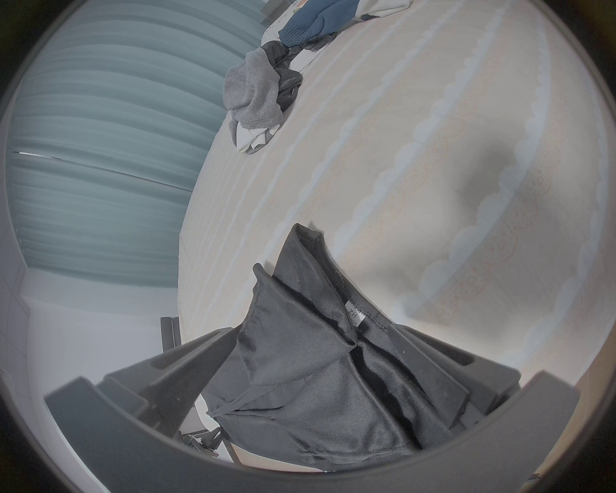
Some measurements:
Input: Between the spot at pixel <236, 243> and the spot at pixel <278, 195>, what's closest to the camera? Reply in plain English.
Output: The spot at pixel <278, 195> sits closer.
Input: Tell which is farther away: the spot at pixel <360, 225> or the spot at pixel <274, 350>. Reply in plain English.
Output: Farther: the spot at pixel <274, 350>
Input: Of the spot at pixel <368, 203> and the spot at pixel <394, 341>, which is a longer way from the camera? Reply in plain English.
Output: Probably the spot at pixel <368, 203>.
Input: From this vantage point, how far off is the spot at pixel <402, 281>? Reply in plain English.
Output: The camera is 10.7 cm from the spot at pixel <402, 281>.
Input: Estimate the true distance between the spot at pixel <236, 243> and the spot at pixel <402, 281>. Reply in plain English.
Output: 28.0 cm
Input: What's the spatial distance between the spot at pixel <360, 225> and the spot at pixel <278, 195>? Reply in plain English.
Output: Around 13.5 cm, point to point.
